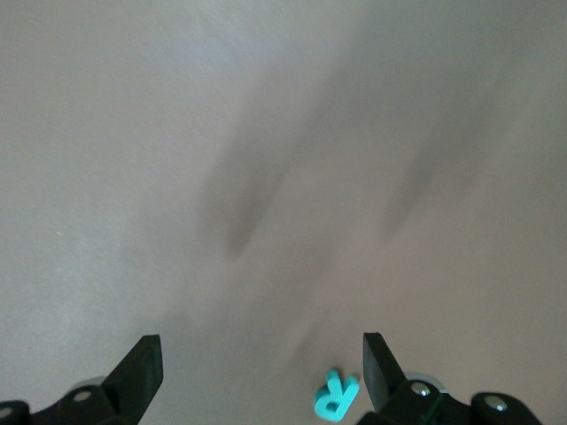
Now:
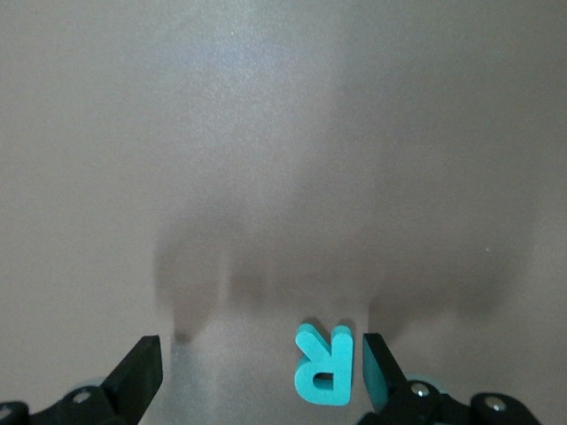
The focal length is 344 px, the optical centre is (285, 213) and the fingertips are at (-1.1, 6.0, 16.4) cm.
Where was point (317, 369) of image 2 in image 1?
[331, 400]
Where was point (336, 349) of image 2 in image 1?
[347, 392]
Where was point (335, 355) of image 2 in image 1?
[345, 395]
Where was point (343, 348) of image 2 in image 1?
[351, 393]
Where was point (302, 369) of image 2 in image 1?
[322, 398]
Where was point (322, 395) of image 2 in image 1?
[331, 415]
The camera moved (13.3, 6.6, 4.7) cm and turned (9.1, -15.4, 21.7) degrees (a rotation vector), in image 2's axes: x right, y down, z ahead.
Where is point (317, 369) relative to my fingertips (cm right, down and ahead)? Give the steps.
In image 1: (331, 400)
Lens distortion: small
With the camera's turn undone = (331, 400) rotated by (-9.1, 15.4, -21.7) degrees = (537, 446)
Shift in x = 537 − 317 = 220 px
Pixels from centre = 537 − 285 = 252 px
Depth = (focal length × move right − pixels from centre × move ahead) ÷ shift = (344 × 13.3 − 252 × 4.7) ÷ 220 = (4575.2 − 1184.4) ÷ 220 = 3390.8 ÷ 220 = 15.4 cm
Right of the camera = (x − centre x) × depth ÷ focal length = (317 − 285) × 15.4 ÷ 344 = 1.4 cm
Down from the camera = (y − centre y) × depth ÷ focal length = (369 − 213) × 15.4 ÷ 344 = 7.0 cm
From the fingertips = (right, down, depth) − fingertips = (1.4, 7.0, 15.4) − (-1.1, 6.0, 16.4) = (2.5, 1.0, -1.0) cm
Would the fingertips close on that exact spot? maybe
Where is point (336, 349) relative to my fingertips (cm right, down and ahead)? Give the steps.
In image 1: (347, 392)
Lens distortion: small
With the camera's turn undone = (347, 392) rotated by (-9.1, 15.4, -21.7) degrees = (553, 431)
Shift in x = 553 − 336 = 217 px
Pixels from centre = 553 − 285 = 268 px
Depth = (focal length × move right − pixels from centre × move ahead) ÷ shift = (344 × 13.3 − 268 × 4.7) ÷ 217 = (4575.2 − 1259.6) ÷ 217 = 3315.6 ÷ 217 = 15.3 cm
Right of the camera = (x − centre x) × depth ÷ focal length = (336 − 285) × 15.3 ÷ 344 = 2.3 cm
Down from the camera = (y − centre y) × depth ÷ focal length = (349 − 213) × 15.3 ÷ 344 = 6.0 cm
From the fingertips = (right, down, depth) − fingertips = (2.3, 6.0, 15.3) − (-1.1, 6.0, 16.4) = (3.4, 0.0, -1.1) cm
Would the fingertips close on that exact spot? maybe
